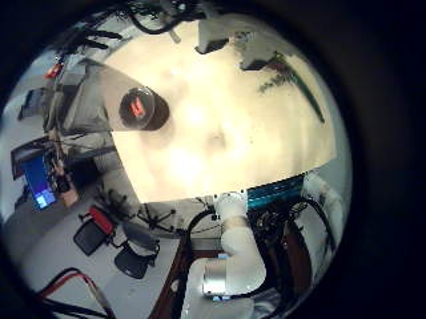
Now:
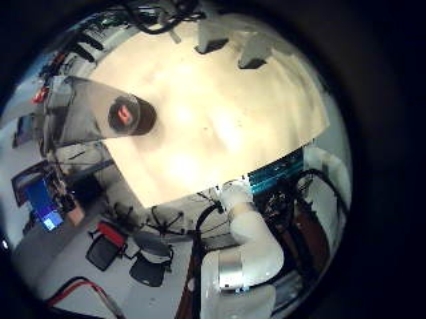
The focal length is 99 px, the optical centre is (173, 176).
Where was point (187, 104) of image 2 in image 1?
[202, 108]
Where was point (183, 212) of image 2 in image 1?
[175, 209]
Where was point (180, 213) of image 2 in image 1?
[172, 210]
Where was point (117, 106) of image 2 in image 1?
[131, 98]
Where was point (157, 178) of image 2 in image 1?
[158, 176]
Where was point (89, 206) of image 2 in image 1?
[84, 189]
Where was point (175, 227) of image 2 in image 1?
[165, 224]
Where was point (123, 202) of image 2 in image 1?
[117, 190]
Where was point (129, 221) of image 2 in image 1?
[121, 209]
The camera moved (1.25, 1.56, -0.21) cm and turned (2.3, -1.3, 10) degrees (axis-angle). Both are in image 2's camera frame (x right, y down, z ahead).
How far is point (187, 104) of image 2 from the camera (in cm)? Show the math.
Same point in image 1: (202, 108)
Lens distortion: too large to triangulate
Depth by eye ≈ 24.9 cm
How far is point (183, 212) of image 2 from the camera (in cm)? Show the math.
Same point in image 1: (175, 209)
Lens distortion: small
With the camera's turn undone = (175, 209) rotated by (-2.3, 1.3, -10) degrees = (183, 212)
Disparity in x = 183 − 183 = 0 px, too small to triangulate
Depth by eye ≈ 139.8 cm
